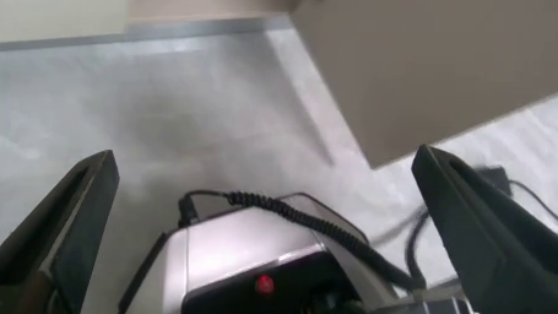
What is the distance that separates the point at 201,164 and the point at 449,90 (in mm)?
489

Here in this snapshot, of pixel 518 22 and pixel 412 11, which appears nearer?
pixel 518 22

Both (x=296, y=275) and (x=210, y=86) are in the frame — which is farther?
(x=210, y=86)

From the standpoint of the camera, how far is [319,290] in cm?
63.1

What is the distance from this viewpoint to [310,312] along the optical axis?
0.613m

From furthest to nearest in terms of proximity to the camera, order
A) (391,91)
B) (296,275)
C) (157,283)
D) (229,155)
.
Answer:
(229,155)
(391,91)
(296,275)
(157,283)

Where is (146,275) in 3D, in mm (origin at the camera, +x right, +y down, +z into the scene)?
(-183, 163, 527)

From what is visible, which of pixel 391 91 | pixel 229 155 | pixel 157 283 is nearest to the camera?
pixel 157 283

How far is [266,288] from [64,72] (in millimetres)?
580

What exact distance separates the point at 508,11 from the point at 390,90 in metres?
0.218

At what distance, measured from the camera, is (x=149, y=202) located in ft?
2.568

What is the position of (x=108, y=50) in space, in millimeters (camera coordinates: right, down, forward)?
(-359, -224, 819)

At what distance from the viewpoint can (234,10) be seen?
820 mm

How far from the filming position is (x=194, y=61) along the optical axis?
0.906 metres

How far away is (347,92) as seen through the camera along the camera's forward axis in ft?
2.713

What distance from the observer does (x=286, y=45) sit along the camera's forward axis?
40.92 inches

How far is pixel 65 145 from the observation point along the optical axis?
738mm

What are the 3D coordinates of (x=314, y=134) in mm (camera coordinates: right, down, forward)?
(85, -55, 1010)

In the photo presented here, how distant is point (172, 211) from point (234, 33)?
45.7cm

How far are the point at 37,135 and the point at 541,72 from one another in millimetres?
816

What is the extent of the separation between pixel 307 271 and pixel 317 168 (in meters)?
0.389

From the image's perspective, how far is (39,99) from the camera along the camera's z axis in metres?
0.738

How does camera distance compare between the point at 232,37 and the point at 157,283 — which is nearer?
the point at 157,283
